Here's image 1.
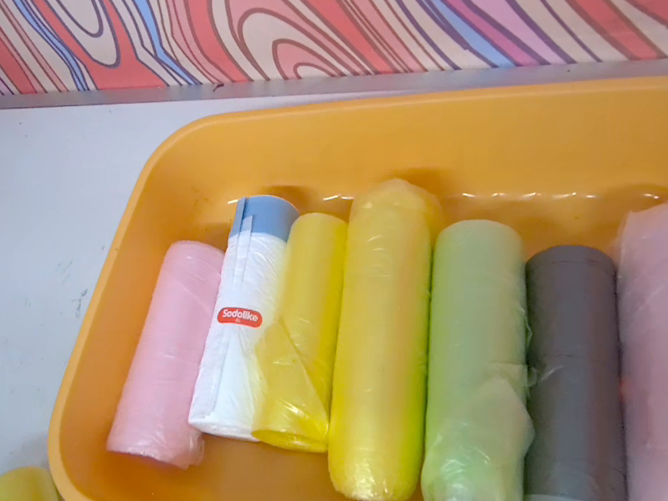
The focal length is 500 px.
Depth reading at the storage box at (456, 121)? It's roughly 31.2 centimeters from the lens.
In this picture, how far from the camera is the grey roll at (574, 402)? Maybe 23.7 centimeters.
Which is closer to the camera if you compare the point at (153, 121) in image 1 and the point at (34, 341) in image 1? I'd say the point at (34, 341) in image 1.
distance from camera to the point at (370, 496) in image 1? That's 24.0 centimeters.
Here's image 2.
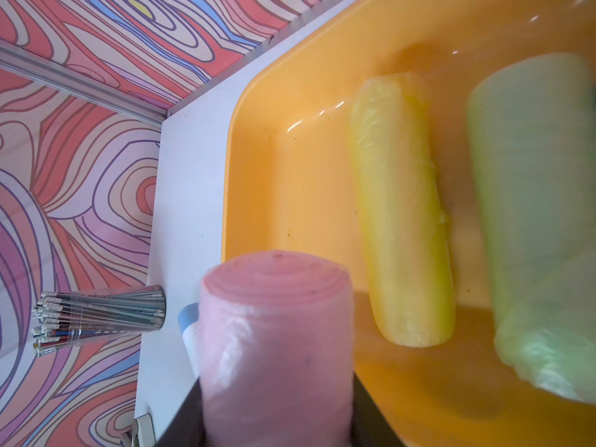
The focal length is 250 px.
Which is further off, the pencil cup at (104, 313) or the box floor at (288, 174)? That would be the pencil cup.
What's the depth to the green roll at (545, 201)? Approximately 12.6 centimeters.
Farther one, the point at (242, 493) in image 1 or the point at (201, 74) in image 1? The point at (201, 74) in image 1, by depth.
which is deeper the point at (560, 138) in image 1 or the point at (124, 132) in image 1 The point at (124, 132) in image 1, by depth.
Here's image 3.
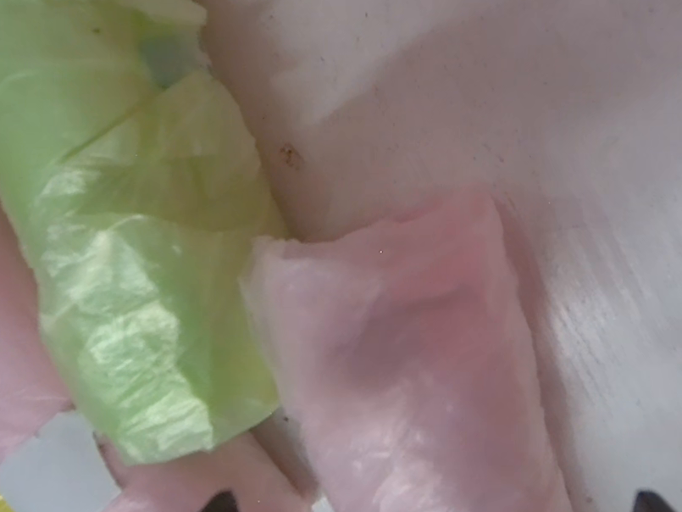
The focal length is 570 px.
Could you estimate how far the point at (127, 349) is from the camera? Approximately 13.4 centimeters.
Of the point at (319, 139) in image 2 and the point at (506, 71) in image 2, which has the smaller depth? I'd say the point at (506, 71) in image 2.
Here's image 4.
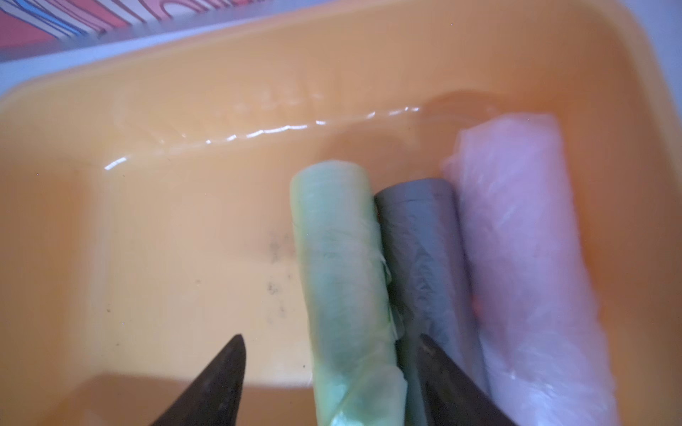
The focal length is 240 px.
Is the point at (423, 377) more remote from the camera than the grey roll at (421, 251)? No
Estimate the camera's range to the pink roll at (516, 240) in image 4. It's roughly 10.9 centimeters from the lens.
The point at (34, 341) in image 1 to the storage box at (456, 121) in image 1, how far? Close to 35.7 centimeters.
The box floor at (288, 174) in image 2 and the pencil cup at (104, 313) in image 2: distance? My estimate is 38.8 centimeters.
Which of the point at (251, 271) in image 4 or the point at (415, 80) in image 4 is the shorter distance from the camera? The point at (415, 80) in image 4, I think.
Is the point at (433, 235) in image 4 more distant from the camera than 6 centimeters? Yes
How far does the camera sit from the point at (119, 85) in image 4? The depth is 14.7 centimeters.
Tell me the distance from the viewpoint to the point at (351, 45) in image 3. Approximately 14.1 centimeters.
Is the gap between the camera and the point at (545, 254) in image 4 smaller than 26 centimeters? Yes
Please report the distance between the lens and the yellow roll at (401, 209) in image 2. Close to 16.8 centimeters.
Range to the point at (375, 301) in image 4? Approximately 11.2 centimeters.
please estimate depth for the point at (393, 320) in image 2 Somewhere near 17.2 centimeters.
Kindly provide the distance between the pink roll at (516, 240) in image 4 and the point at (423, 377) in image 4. It comes to 7.1 centimeters.
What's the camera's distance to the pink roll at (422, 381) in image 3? 11.9 centimeters from the camera.
